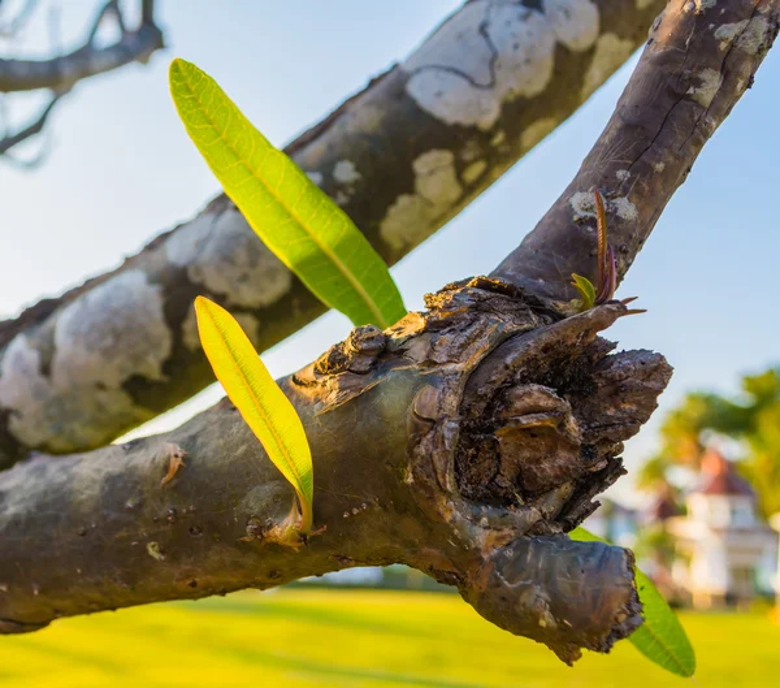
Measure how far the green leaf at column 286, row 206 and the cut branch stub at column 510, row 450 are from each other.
Roughly 12.7 centimeters.
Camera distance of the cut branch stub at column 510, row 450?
Roughly 35.5 centimeters from the viewpoint.
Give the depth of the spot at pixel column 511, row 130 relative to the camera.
Looks like 51.9 centimeters.
